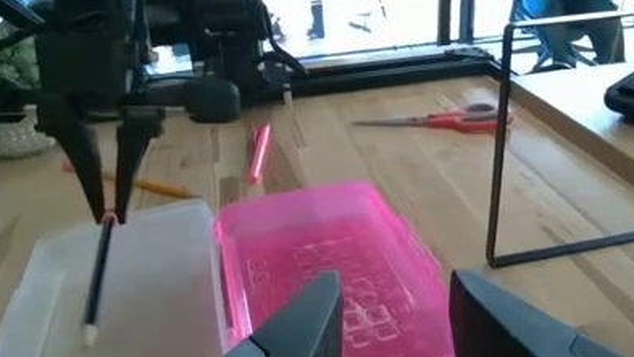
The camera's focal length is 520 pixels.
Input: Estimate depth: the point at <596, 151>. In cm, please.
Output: 25 centimeters, roughly.
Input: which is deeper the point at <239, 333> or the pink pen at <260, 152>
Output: Looks like the pink pen at <260, 152>.
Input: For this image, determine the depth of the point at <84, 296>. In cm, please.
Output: Somewhere near 40 centimeters.
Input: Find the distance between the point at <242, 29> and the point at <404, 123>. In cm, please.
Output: Somewhere around 26 centimeters.
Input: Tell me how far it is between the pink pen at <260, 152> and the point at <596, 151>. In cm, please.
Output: ~40 centimeters
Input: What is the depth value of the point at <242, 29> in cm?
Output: I'd say 72 centimeters.
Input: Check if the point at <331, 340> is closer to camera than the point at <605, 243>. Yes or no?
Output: Yes.
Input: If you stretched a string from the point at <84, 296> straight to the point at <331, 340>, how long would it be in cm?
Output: ~37 centimeters
